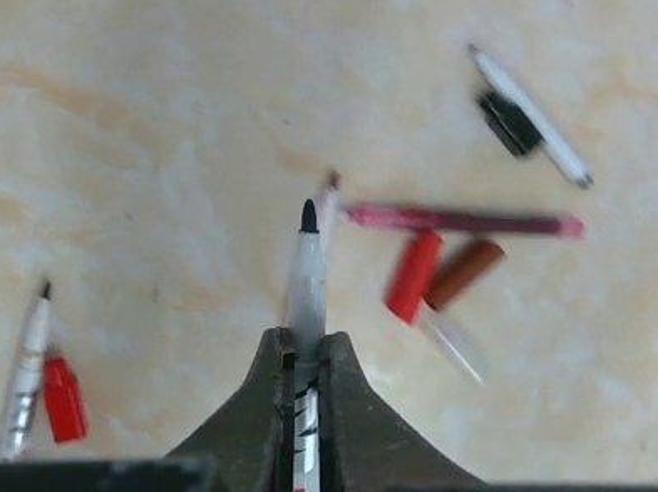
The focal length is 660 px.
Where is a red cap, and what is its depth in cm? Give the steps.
Position in the image: (417, 265)
Edge pixels: (396, 315), (431, 232)
Size in pixels = √((431 - 396)² + (315 - 232)²) = 90 px
True size ≈ 4.0 cm
Depth = focal length × true size / size in pixels = 660 × 4.0 / 90 = 29.3 cm
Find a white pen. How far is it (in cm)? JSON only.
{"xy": [555, 146], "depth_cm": 29.9}
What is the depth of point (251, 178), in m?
0.278
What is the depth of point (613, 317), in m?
0.328
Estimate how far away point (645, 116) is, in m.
0.316
